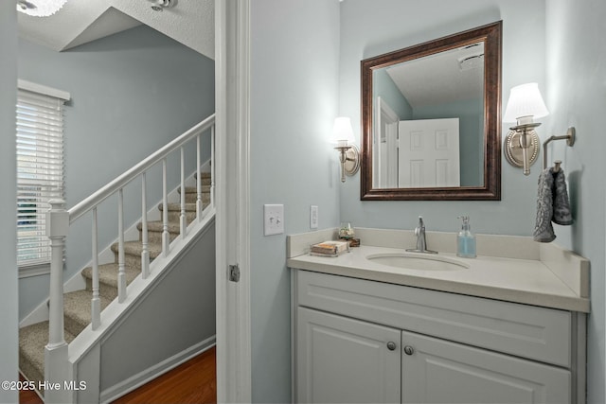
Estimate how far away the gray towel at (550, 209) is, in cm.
90.7
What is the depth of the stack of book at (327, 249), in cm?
137.3
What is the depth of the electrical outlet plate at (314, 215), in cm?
150.6
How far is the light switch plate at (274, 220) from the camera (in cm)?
122.3
